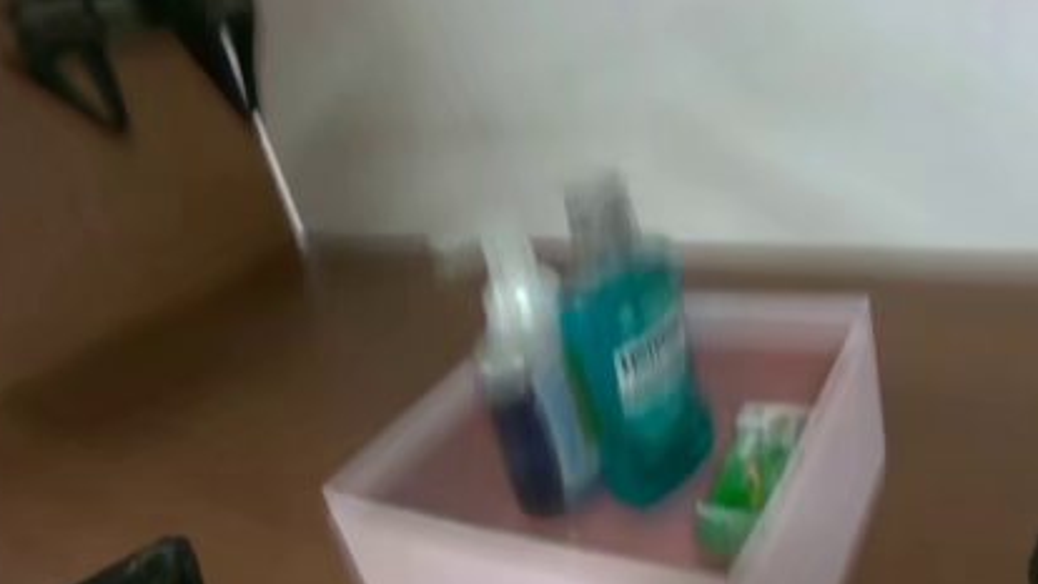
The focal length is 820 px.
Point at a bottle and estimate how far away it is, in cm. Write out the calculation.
Location: (630, 357)
Opposite edges: (567, 353), (682, 329)
Size in pixels = √((682 − 567)² + (353 − 329)²) = 117 px
Actual size ≈ 6.1 cm
Distance from the camera = focal length × actual size ÷ size in pixels = 820 × 6.1 ÷ 117 = 42.8 cm
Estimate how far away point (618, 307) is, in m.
0.391
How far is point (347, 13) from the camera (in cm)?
90.1
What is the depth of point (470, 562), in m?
0.315
